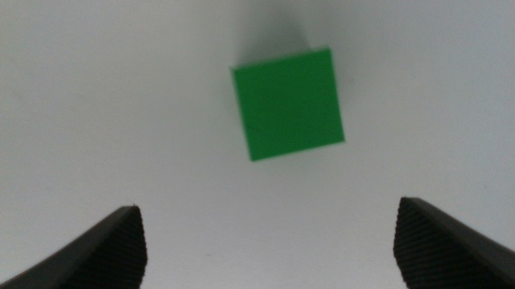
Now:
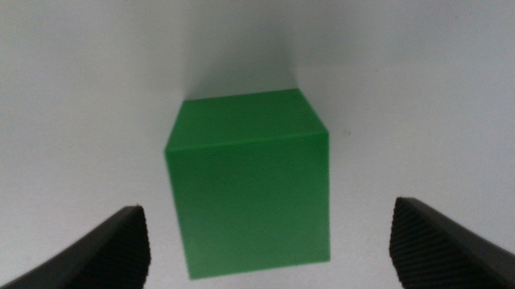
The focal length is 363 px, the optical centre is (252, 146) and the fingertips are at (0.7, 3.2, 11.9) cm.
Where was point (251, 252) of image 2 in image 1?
[291, 137]
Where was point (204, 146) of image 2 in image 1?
[255, 67]
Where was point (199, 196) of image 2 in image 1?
[254, 100]
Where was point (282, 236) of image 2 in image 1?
[310, 123]
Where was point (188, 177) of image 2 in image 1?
[248, 88]
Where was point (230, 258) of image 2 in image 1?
[277, 143]
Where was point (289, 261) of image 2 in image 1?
[317, 142]
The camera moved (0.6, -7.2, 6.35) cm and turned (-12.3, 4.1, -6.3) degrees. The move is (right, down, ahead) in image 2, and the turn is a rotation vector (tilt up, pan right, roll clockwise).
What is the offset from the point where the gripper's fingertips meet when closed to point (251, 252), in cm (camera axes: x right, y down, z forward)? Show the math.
In image 1: (291, 137)
Lens distortion: small
With the camera's turn undone = (291, 137) rotated by (12.3, -4.1, 6.3) degrees = (271, 61)
Disparity in y = 61 - 252 = -191 px
Pixels from centre = 61 - 146 = -85 px
Depth = (focal length * move down - pixels from centre * move ahead) / disparity = (363 * (-7.2) - (-85) * 6.35) / (-191) = (-2613.6 - (-539.75)) / (-191) = -2073.85 / (-191) = 10.9 cm
Right of the camera = (x - centre x) * depth / focal length = (251 - 252) * 10.9 / 363 = 0.0 cm
Down from the camera = (y - centre y) * depth / focal length = (252 - 146) * 10.9 / 363 = 3.2 cm
Offset = (right, down, depth) - fingertips = (0.0, 3.2, 10.9) - (0.7, 3.2, 11.9) = (-0.7, 0.0, -1.0) cm
Is that point where the fingertips would close? yes
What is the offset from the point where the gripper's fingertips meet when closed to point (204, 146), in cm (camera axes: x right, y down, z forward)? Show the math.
In image 1: (255, 67)
Lens distortion: small
With the camera's turn undone = (255, 67) rotated by (12.3, -4.1, 6.3) degrees = (242, -21)
Disparity in y = -21 - 146 = -167 px
Pixels from centre = -21 - 146 = -167 px
Depth = (focal length * move down - pixels from centre * move ahead) / disparity = (363 * (-7.2) - (-167) * 6.35) / (-167) = (-2613.6 - (-1060.45)) / (-167) = -1553.15 / (-167) = 9.3 cm
Right of the camera = (x - centre x) * depth / focal length = (204 - 252) * 9.3 / 363 = -1.2 cm
Down from the camera = (y - centre y) * depth / focal length = (146 - 146) * 9.3 / 363 = 0.0 cm
Offset = (right, down, depth) - fingertips = (-1.2, 0.0, 9.3) - (0.7, 3.2, 11.9) = (-1.9, -3.2, -2.6) cm
Is that point where the fingertips would close? no
